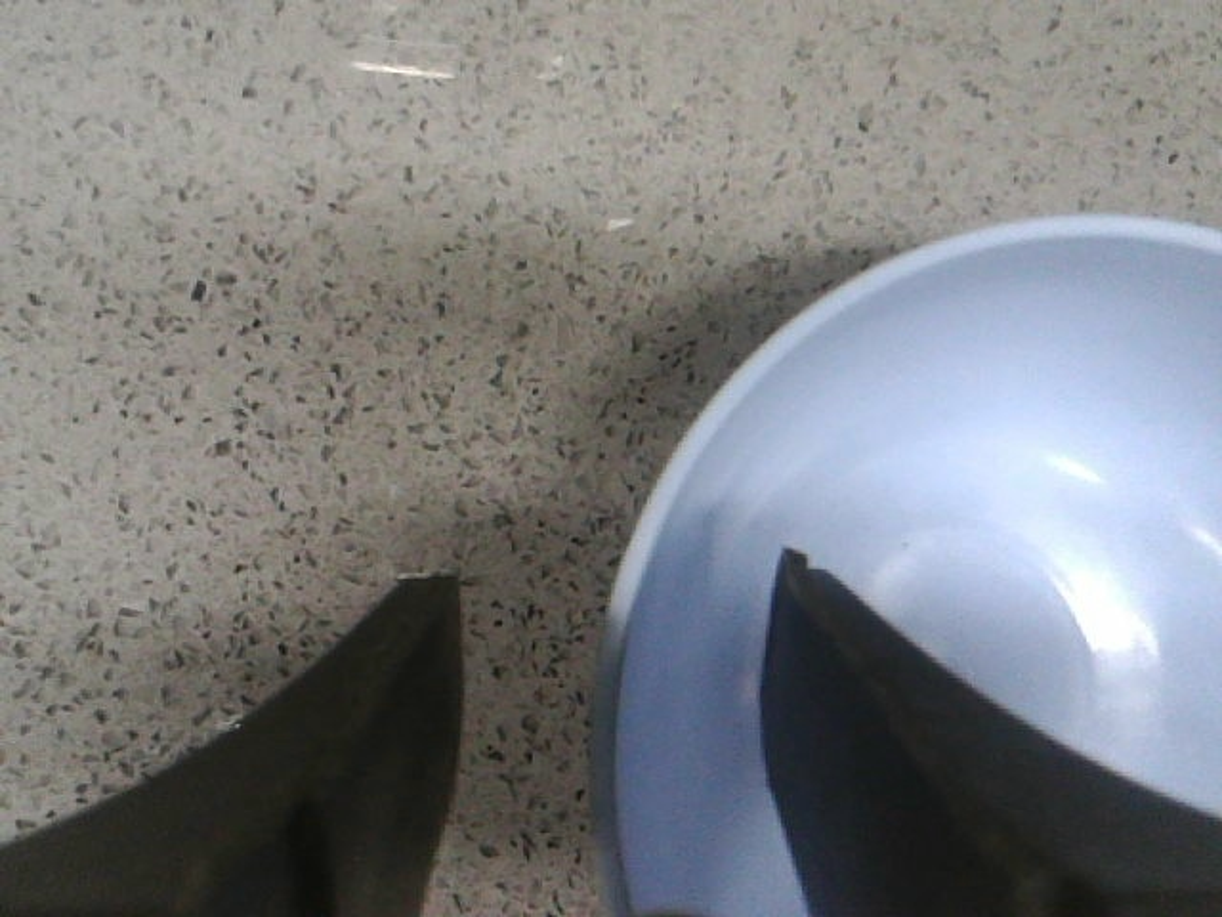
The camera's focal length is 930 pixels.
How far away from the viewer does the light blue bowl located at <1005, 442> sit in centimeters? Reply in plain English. In this image, the depth of the light blue bowl located at <1005, 442> is roughly 16.5 centimeters.
